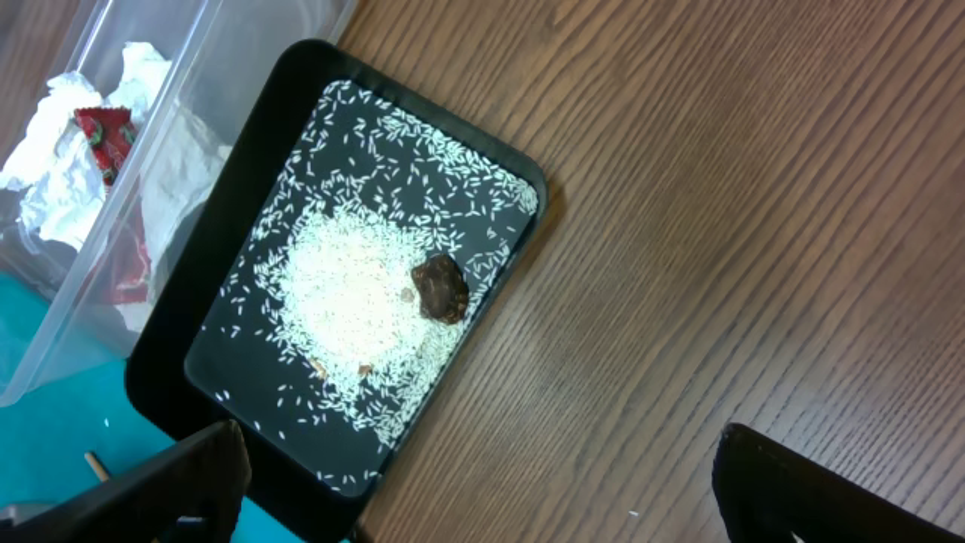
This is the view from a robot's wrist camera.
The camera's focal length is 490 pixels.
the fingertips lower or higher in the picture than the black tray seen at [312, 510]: higher
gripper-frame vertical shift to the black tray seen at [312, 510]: 21 cm down
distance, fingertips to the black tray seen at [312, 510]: 29 cm
